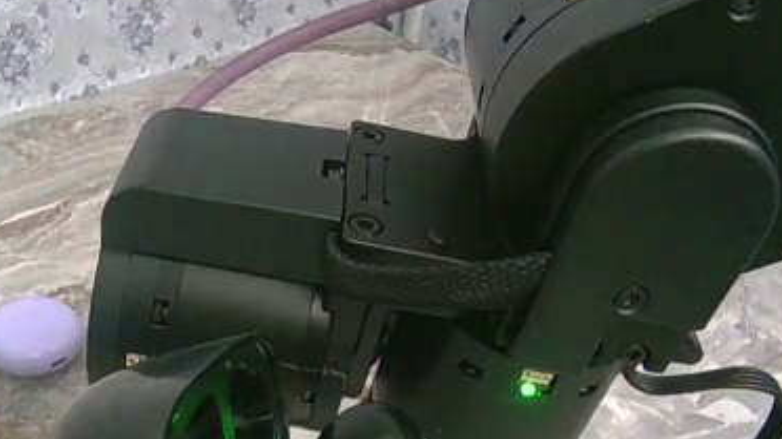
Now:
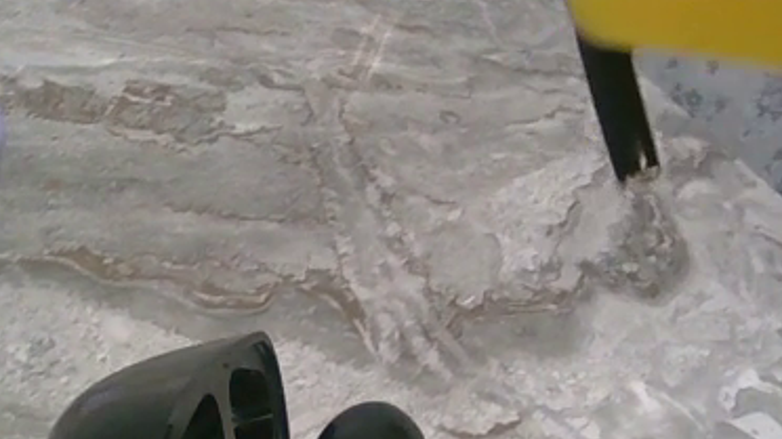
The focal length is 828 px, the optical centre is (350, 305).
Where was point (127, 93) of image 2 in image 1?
hidden
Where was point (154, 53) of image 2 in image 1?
hidden
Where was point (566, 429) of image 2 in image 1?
out of view
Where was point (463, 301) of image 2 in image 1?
hidden
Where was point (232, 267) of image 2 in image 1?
hidden
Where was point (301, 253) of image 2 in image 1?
hidden
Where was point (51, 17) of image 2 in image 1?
[97, 230]
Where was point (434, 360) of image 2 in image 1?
hidden
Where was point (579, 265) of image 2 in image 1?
hidden
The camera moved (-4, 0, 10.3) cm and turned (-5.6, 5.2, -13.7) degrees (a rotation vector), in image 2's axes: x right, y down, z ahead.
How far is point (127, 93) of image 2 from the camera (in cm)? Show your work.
Same point in image 1: hidden, so can't triangulate
Estimated depth ~ 38.3 cm
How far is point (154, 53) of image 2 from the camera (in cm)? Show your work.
Same point in image 1: hidden, so can't triangulate
Estimated depth ~ 41.1 cm
